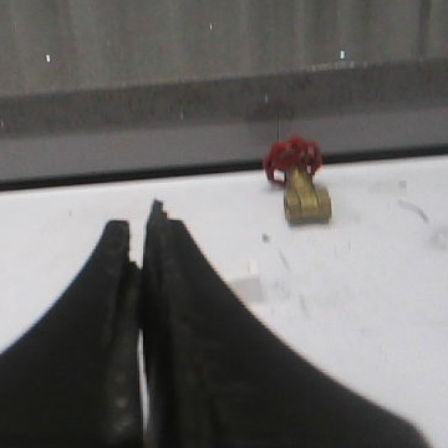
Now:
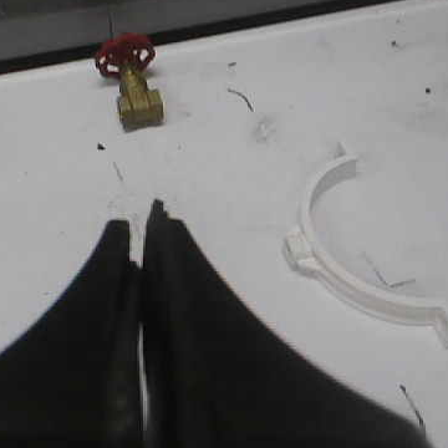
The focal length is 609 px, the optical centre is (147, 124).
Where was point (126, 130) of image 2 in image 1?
[292, 226]
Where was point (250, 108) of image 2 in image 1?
[426, 220]
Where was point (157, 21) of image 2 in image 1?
[324, 141]
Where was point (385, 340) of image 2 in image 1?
out of view
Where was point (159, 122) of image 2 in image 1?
[327, 222]
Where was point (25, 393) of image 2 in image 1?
on the gripper
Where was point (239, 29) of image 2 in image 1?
[409, 157]
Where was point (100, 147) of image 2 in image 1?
[265, 238]
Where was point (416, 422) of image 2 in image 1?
out of view
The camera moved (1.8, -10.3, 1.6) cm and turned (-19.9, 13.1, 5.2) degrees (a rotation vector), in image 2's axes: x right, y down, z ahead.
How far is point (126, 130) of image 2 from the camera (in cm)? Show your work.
Match in image 1: (292, 226)
Lens distortion: small
With the camera's turn undone = (292, 226) rotated by (19.9, -13.1, -5.2) degrees = (148, 5)
Parallax in y = 5 - 130 = -125 px
Pixels from centre = 5 - 124 = -119 px
Depth = (focal length * move down - pixels from centre * move ahead) / parallax = (609 * (-10.3) - (-119) * 1.6) / (-125) = (-6272.7 - (-190.4)) / (-125) = -6082.3 / (-125) = 48.7 cm
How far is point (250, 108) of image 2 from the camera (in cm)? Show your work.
Match in image 1: (426, 220)
Lens distortion: small
With the camera's turn undone = (426, 220) rotated by (19.9, -13.1, -5.2) degrees = (270, -12)
Parallax in y = -12 - 108 = -120 px
Pixels from centre = -12 - 124 = -136 px
Depth = (focal length * move down - pixels from centre * move ahead) / parallax = (609 * (-10.3) - (-136) * 1.6) / (-120) = (-6272.7 - (-217.6)) / (-120) = -6055.1 / (-120) = 50.5 cm
